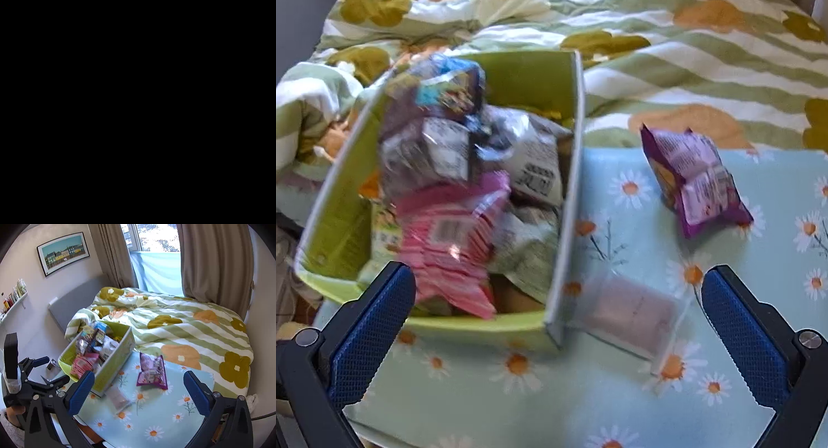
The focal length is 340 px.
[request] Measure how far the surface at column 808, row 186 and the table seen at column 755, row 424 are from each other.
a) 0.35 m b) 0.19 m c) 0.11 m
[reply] a) 0.35 m
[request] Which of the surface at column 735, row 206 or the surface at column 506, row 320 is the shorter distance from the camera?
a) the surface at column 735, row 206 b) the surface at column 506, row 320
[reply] b) the surface at column 506, row 320
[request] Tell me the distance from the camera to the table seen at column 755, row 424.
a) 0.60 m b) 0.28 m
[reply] b) 0.28 m
